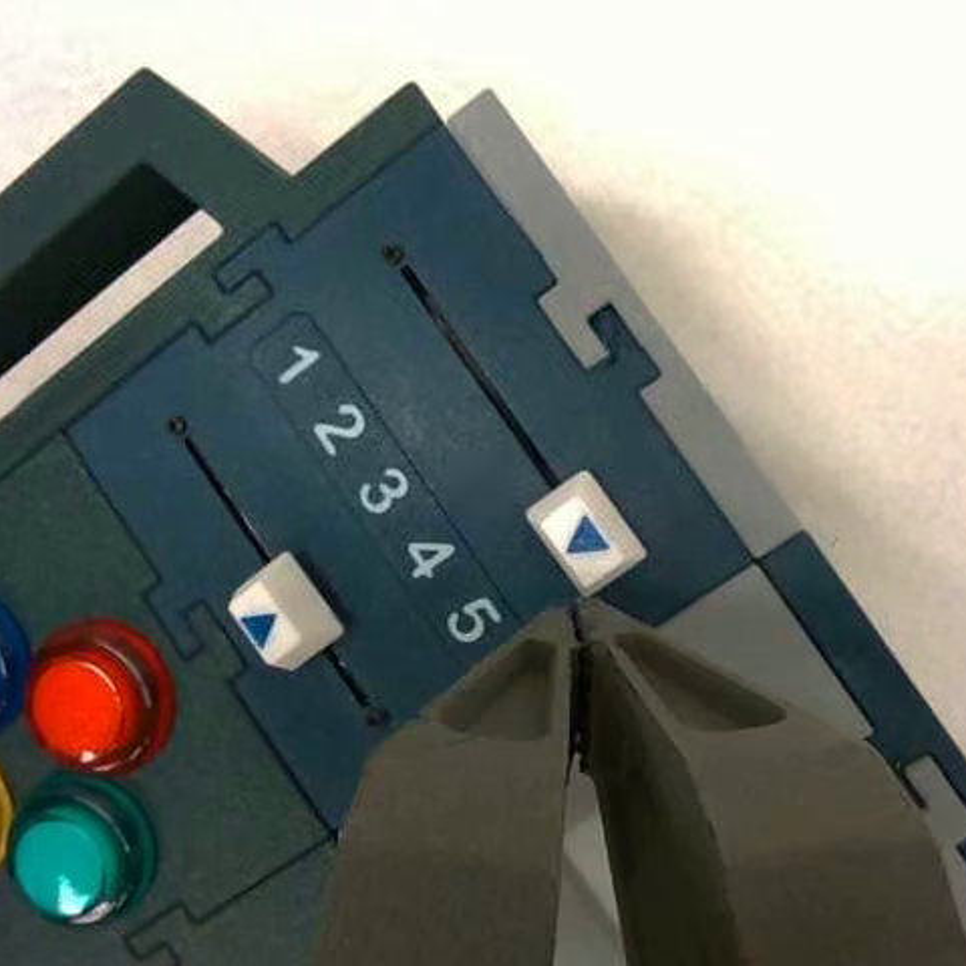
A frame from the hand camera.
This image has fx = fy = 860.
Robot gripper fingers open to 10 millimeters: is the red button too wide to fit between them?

Yes.

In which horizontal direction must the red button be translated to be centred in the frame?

Right.

